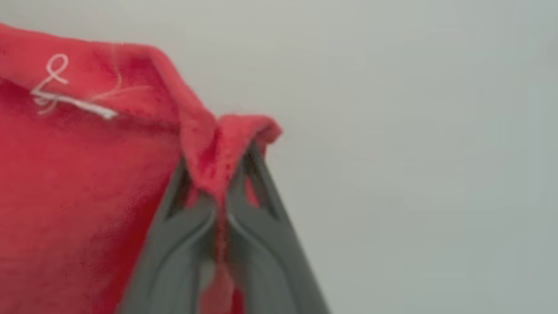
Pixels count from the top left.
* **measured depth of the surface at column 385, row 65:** 0.37 metres
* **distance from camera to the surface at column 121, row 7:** 0.37 metres
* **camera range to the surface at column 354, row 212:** 0.43 metres
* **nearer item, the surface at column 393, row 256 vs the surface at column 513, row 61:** The surface at column 513, row 61
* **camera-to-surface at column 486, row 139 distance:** 0.38 metres
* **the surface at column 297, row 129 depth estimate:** 0.40 metres
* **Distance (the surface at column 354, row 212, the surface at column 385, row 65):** 0.13 metres
